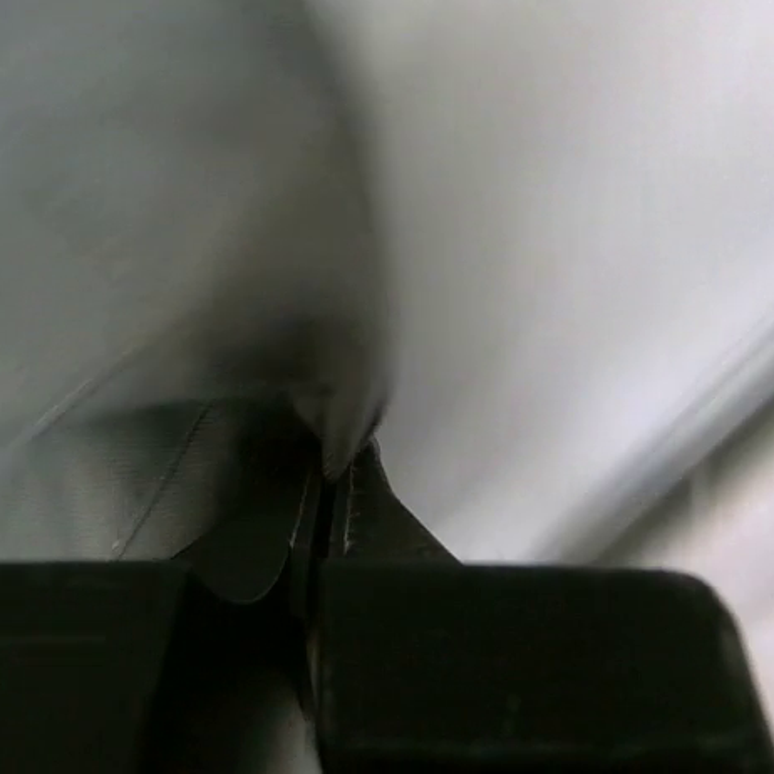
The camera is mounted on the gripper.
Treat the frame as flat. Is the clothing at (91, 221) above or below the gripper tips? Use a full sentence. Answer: In the frame, the clothing at (91, 221) is above the gripper tips.
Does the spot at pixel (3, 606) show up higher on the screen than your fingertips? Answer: No.
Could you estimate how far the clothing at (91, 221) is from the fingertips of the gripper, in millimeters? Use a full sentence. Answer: The clothing at (91, 221) lies roughly 71 millimeters from the fingertips.
